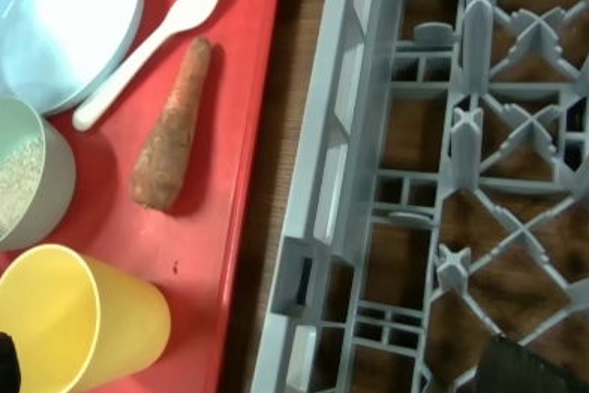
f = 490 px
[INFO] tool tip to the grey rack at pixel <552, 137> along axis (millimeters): 152
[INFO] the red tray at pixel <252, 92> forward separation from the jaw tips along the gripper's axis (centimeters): 23.5
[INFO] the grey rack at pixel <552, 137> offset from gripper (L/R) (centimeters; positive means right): 14.8
